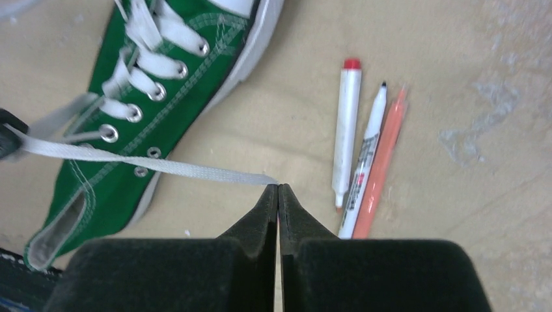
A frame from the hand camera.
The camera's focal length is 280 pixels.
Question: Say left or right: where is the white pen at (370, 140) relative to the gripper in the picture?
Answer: right

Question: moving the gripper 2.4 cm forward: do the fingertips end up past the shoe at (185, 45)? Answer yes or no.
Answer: no

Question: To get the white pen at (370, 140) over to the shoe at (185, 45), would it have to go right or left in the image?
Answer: left

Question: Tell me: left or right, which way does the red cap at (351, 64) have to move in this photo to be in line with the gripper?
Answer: left

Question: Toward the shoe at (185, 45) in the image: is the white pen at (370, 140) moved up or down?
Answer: up

